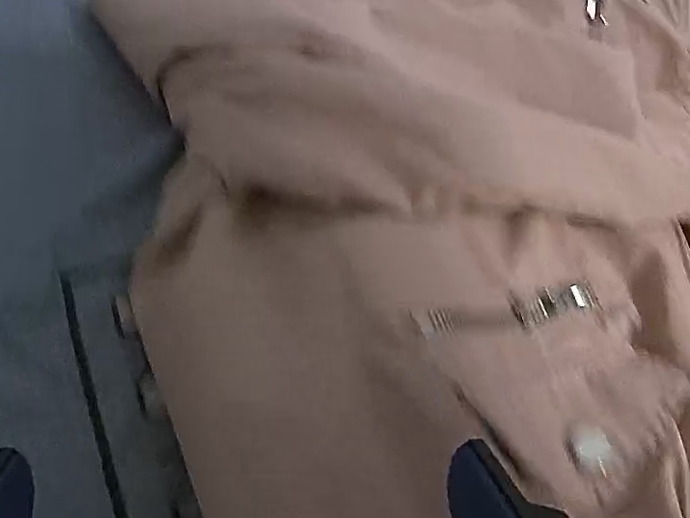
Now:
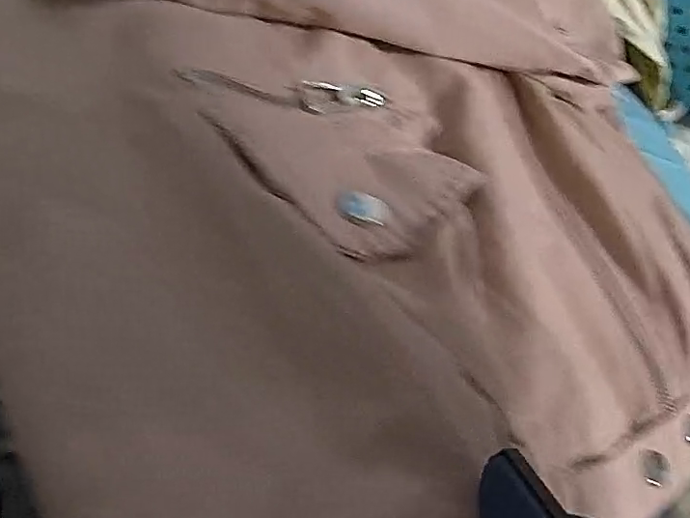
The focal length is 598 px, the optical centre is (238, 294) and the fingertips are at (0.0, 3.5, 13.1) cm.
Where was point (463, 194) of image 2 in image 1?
[676, 411]
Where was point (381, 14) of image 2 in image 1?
[580, 194]
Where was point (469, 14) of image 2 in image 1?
[655, 174]
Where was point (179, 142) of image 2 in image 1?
[424, 417]
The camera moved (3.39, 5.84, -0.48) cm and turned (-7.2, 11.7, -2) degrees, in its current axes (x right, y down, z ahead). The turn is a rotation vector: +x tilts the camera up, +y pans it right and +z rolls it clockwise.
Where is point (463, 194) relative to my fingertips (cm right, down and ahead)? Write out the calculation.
Same point in image 1: (676, 411)
Lens distortion: too large to triangulate
Estimated depth ≈ 20.4 cm
Right of the camera ≈ 8.2 cm
Down from the camera ≈ -3.6 cm
Offset = (right, down, depth) − fingertips = (8.2, -3.6, 20.4) − (0.0, 3.5, 13.1) = (8.2, -7.1, 7.3) cm
Between the fingers? no
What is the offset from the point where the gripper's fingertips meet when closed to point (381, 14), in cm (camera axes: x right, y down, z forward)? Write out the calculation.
Same point in image 1: (580, 194)
Lens distortion: too large to triangulate
Estimated depth ≈ 24.4 cm
Right of the camera ≈ 6.5 cm
Down from the camera ≈ -12.7 cm
Offset = (right, down, depth) − fingertips = (6.5, -12.7, 24.4) − (0.0, 3.5, 13.1) = (6.5, -16.2, 11.3) cm
Between the fingers? no
